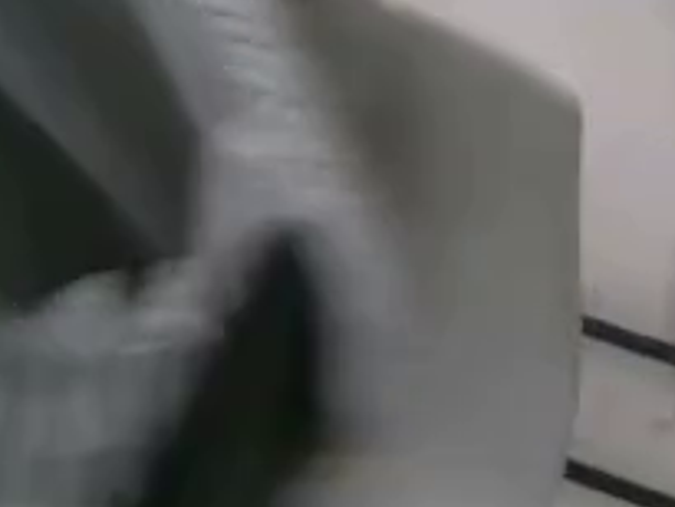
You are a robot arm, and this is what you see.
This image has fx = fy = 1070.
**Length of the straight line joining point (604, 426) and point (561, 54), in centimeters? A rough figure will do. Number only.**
45

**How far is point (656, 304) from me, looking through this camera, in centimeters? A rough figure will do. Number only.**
105

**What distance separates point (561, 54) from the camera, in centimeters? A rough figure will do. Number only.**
122

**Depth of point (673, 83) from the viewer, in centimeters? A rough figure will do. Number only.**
118

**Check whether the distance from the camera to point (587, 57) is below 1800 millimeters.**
yes

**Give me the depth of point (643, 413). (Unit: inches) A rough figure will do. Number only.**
39

